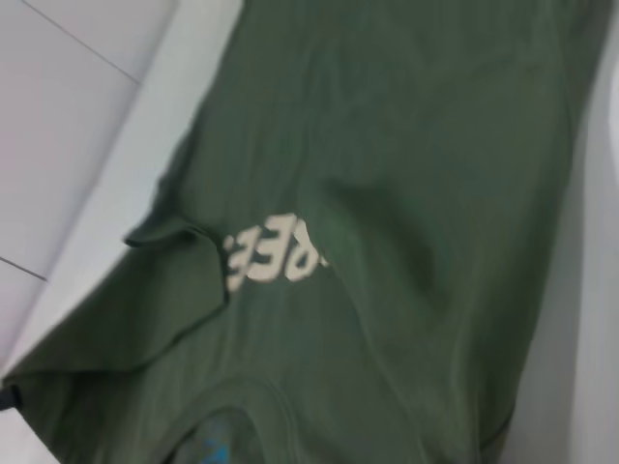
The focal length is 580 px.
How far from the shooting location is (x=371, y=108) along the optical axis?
0.416 metres

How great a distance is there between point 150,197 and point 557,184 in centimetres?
54.0

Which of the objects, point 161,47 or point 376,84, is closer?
point 376,84

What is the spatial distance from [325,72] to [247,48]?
22.2 centimetres

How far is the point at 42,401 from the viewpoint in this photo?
470mm

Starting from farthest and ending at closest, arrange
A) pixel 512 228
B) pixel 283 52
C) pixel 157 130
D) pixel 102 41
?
pixel 102 41
pixel 157 130
pixel 283 52
pixel 512 228

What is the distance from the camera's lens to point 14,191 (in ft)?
2.934

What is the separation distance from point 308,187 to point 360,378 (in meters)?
0.173

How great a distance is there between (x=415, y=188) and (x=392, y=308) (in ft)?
0.255

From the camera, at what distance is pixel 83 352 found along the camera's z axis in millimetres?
485

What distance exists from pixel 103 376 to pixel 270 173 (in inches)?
8.68

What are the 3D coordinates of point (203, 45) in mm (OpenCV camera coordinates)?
(-162, -274, 855)

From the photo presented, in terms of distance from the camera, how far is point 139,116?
94.9cm

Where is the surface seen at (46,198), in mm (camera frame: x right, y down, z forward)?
(-419, -56, 923)

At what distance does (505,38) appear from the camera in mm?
340

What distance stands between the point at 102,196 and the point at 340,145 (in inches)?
22.51

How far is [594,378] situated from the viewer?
0.724 feet

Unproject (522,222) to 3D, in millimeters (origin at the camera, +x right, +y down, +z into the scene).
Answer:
(95, -5, 269)

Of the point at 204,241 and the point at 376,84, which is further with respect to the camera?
the point at 204,241

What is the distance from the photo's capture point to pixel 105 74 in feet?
3.323

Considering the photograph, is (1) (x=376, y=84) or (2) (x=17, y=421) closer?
(1) (x=376, y=84)

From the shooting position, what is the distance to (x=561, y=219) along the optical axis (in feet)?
0.875

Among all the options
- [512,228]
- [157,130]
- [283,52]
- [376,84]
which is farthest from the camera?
[157,130]
